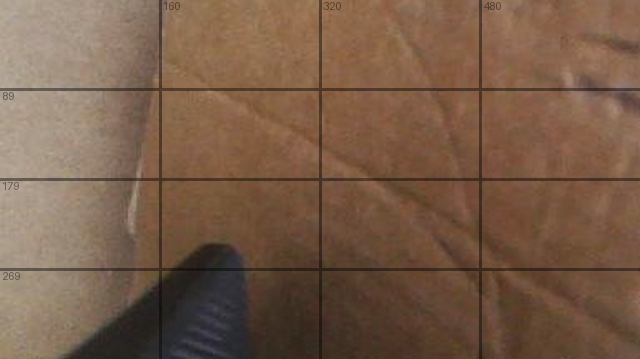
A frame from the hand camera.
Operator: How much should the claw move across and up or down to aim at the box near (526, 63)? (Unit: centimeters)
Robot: right by 1.1 centimetres, up by 4.3 centimetres
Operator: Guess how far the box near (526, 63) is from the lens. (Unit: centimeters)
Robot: 9.5 centimetres
